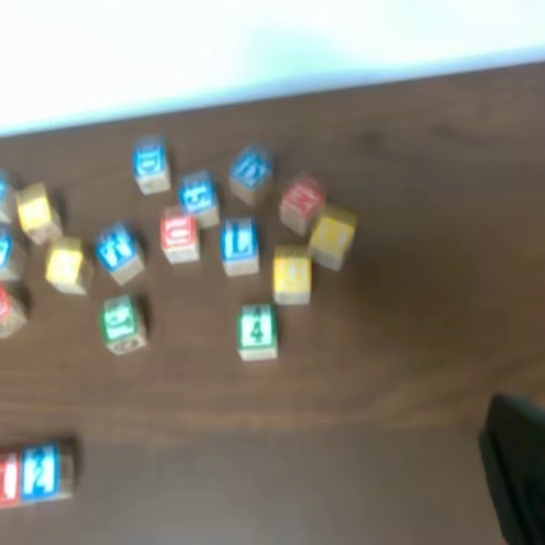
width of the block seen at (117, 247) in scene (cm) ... 3.4
